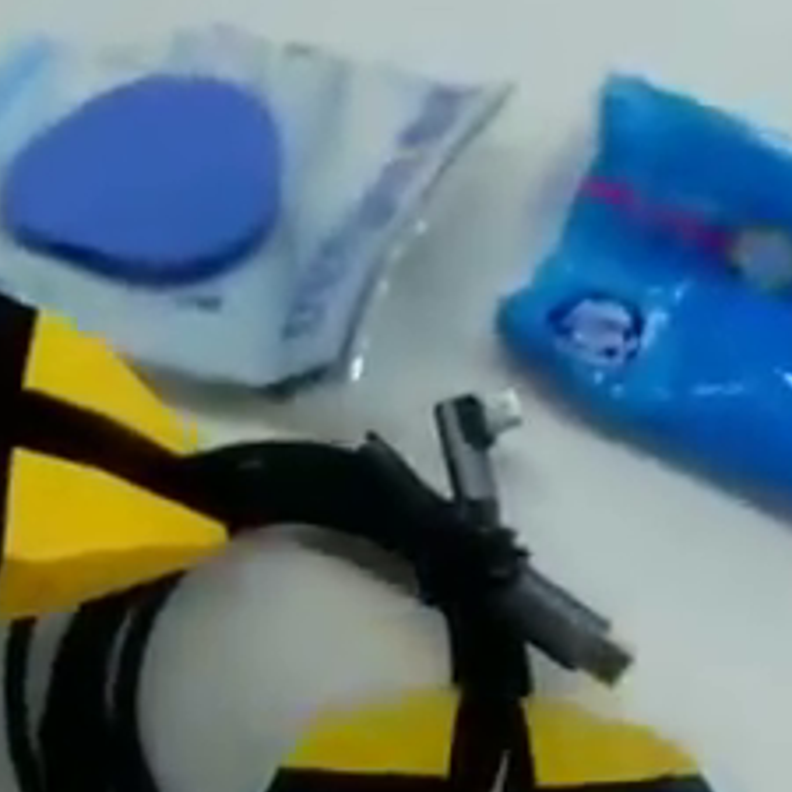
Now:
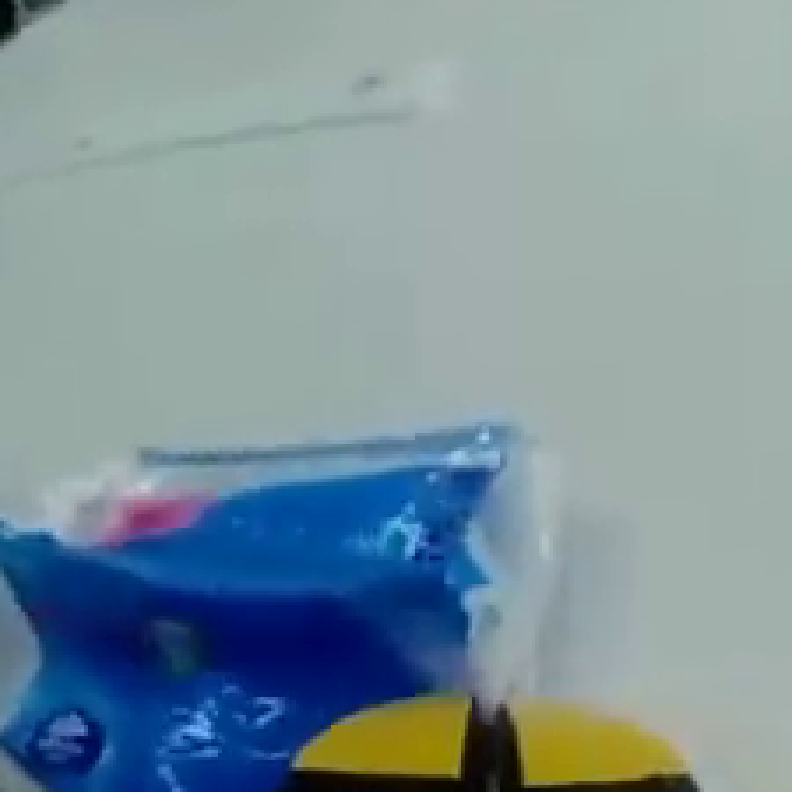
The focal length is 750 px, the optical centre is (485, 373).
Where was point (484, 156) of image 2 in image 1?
out of view
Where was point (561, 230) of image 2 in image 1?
out of view
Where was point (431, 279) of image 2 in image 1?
out of view
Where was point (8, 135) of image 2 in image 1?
out of view
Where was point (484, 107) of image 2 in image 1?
out of view
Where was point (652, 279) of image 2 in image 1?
out of view
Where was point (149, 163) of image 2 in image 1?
out of view
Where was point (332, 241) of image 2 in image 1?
out of view
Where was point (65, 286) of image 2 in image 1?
out of view
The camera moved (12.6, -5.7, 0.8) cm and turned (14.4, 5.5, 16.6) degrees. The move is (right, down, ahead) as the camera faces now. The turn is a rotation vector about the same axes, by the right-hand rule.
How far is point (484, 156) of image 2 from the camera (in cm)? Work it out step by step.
Match in image 1: out of view, so can't triangulate
Estimated depth ~ 30.6 cm
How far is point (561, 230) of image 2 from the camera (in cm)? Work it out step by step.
Match in image 1: out of view, so can't triangulate
Estimated depth ~ 26.0 cm
